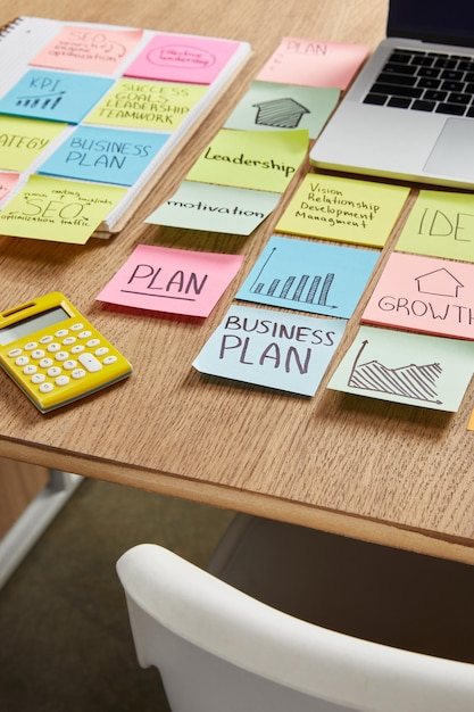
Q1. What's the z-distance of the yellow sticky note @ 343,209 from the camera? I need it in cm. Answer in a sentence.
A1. The z-distance from the camera to the yellow sticky note @ 343,209 is 106.2 centimetres.

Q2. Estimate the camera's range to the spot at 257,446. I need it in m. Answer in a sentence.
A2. The spot at 257,446 is at a depth of 0.902 metres.

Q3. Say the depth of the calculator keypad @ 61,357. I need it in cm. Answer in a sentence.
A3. The camera sees the calculator keypad @ 61,357 at a depth of 95.4 centimetres.

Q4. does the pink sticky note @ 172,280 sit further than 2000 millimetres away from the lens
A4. no

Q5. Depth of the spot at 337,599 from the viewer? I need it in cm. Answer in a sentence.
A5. The camera is separated from the spot at 337,599 by 106.9 centimetres.

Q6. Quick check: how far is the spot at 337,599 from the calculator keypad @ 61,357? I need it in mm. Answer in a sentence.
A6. The vector from the spot at 337,599 to the calculator keypad @ 61,357 has a length of 276 millimetres.

